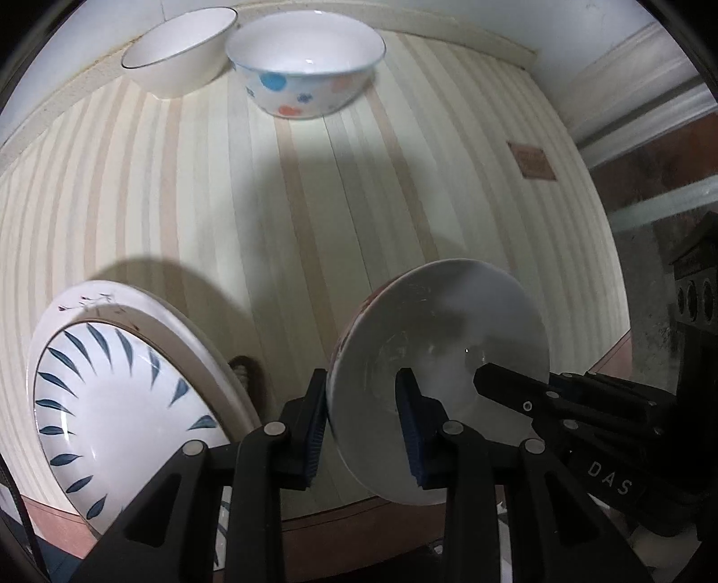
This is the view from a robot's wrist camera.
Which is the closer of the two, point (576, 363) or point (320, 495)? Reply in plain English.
That would be point (320, 495).
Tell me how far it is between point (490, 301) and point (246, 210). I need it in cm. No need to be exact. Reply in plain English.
Roughly 16cm.
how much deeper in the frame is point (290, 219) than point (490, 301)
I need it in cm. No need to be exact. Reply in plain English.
Something like 5cm.
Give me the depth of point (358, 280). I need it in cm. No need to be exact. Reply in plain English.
Somewhere near 18cm.
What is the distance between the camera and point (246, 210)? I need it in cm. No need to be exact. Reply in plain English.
I'd say 17cm.
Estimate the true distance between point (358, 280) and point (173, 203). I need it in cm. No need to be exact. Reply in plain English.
15cm or so.
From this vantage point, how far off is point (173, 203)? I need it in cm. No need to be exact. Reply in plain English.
It's roughly 16cm from the lens.
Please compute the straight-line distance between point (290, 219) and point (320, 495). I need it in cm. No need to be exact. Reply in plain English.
They're about 19cm apart.
